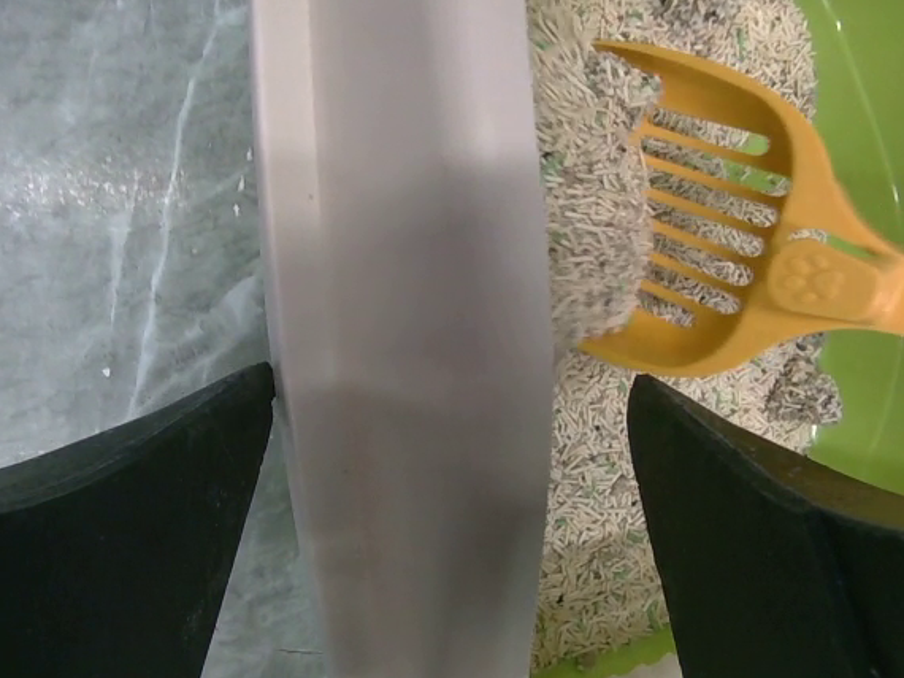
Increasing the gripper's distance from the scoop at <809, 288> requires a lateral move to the left.
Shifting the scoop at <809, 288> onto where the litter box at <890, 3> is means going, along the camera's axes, 8.2 centimeters to the right, 12.2 centimeters up and 8.8 centimeters forward.
